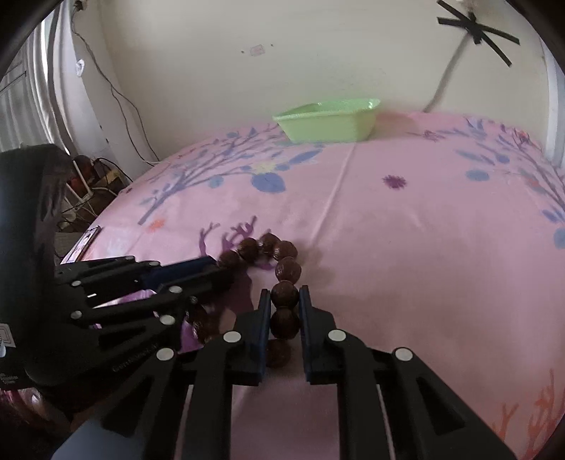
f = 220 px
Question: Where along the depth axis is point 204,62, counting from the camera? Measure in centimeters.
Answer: From the lens, point 204,62 is about 43.1 cm away.

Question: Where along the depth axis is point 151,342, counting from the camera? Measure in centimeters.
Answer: From the lens, point 151,342 is about 7.1 cm away.

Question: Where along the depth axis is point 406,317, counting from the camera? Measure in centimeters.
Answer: From the lens, point 406,317 is about 10.0 cm away.

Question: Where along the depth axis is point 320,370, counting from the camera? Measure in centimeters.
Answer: From the lens, point 320,370 is about 6.3 cm away.

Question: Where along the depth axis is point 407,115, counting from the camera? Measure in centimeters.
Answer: From the lens, point 407,115 is about 36.8 cm away.

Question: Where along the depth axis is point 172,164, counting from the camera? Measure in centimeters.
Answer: From the lens, point 172,164 is about 52.4 cm away.

